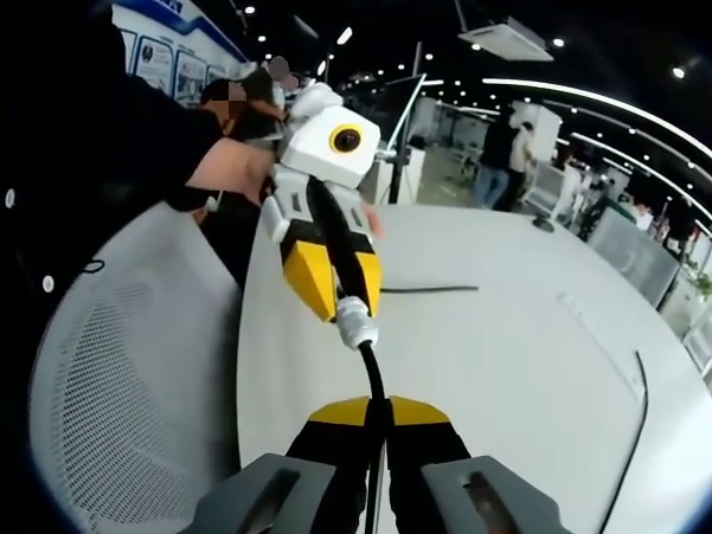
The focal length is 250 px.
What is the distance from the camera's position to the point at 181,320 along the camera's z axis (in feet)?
0.774

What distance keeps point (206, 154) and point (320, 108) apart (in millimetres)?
167

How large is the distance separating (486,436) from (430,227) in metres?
0.482

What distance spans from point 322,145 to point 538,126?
5.663 metres

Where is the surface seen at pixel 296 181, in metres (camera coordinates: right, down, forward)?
(-0.050, -0.072, 0.199)

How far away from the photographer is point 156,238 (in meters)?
0.232

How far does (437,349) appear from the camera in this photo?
0.290 m

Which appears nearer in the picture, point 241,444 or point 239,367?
point 241,444

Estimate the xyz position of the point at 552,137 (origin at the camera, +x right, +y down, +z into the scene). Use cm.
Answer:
(390.3, -268.4, 341.7)

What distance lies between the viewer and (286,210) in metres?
0.170

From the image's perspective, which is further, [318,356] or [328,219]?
[318,356]

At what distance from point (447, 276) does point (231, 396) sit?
38.3 centimetres

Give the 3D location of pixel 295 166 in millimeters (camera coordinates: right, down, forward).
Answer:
(-53, -88, 203)

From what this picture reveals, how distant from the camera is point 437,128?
4849 mm

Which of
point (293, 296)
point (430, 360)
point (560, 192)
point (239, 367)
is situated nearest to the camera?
point (239, 367)

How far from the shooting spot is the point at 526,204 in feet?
7.783

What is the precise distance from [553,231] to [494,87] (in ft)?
17.737

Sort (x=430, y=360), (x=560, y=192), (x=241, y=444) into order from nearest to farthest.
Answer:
(x=241, y=444)
(x=430, y=360)
(x=560, y=192)

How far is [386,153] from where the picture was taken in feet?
1.970

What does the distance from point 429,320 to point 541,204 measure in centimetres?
279.3

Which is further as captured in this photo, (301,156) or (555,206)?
(555,206)

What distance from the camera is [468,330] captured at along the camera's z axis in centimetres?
31.7

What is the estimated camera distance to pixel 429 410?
0.086 metres
